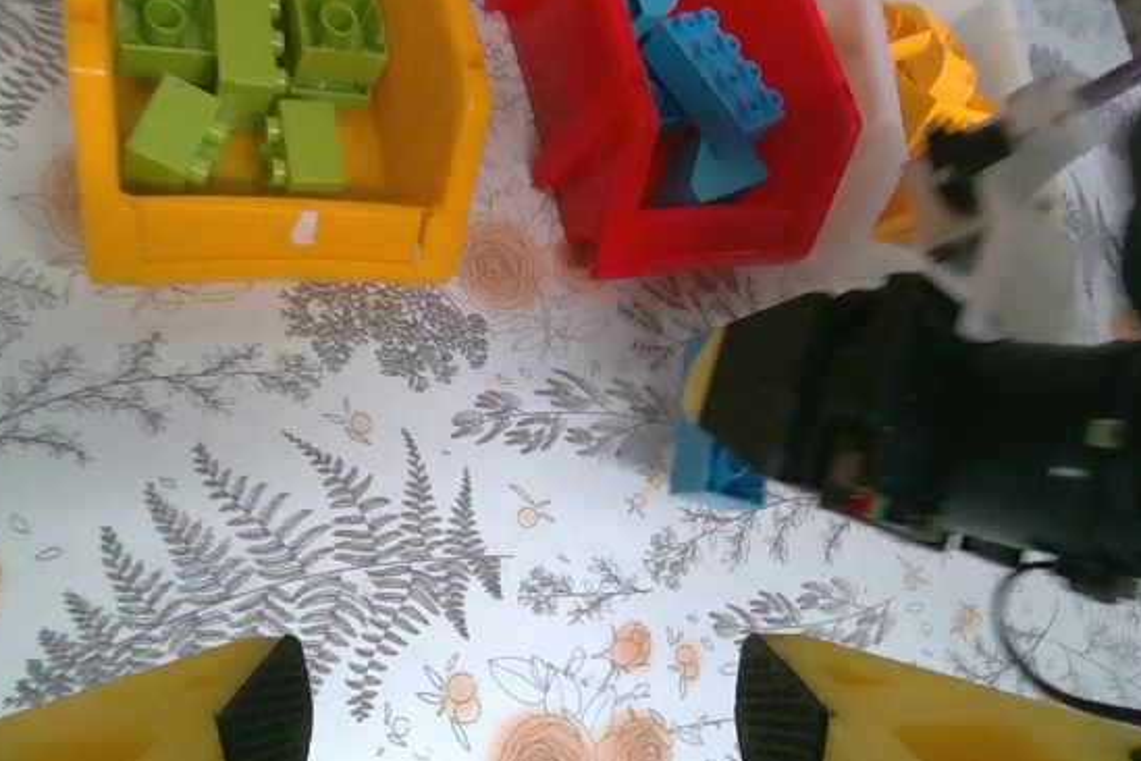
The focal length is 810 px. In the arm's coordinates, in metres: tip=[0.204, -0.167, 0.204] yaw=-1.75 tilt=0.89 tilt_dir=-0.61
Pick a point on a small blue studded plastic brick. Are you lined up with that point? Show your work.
Small blue studded plastic brick: pixel (718, 475)
Where the gripper would land if it went straight down: (248, 666)
Offset right in the picture ≈ 0.151 m
Offset up in the picture ≈ 0.063 m
Picture right, in the arm's axes = (cos(yaw), sin(yaw)) = (cos(-1.75), sin(-1.75)) = (-0.178, -0.984)
Picture up, in the arm's axes = (-sin(yaw), cos(yaw)) = (0.984, -0.178)
Move = offset right × picture right + offset up × picture up = 0.151 × (-0.178, -0.984) + 0.063 × (0.984, -0.178) = (0.035, -0.160) m
Target = tip + move = (0.204, -0.167) + (0.035, -0.160) = (0.239, -0.327) m
Distance to move = √(0.035² + (-0.160)²) = 0.164 m
Lined up (within 0.02 m)? 0.164 ≥ 0.02, so no
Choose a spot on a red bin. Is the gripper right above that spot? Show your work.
Red bin: pixel (668, 252)
Where the gripper would land if it went straight down: (248, 666)
Offset right in the picture ≈ 0.146 m
Offset up in the picture ≈ 0.158 m
Picture right, in the arm's axes = (cos(yaw), sin(yaw)) = (cos(-1.75), sin(-1.75)) = (-0.178, -0.984)
Picture up, in the arm's axes = (-sin(yaw), cos(yaw)) = (0.984, -0.178)
Move = offset right × picture right + offset up × picture up = 0.146 × (-0.178, -0.984) + 0.158 × (0.984, -0.178) = (0.129, -0.172) m
Target = tip + move = (0.204, -0.167) + (0.129, -0.172) = (0.333, -0.339) m
Distance to move = √(0.129² + (-0.172)²) = 0.215 m
Lined up (within 0.02 m)? 0.215 ≥ 0.02, so no
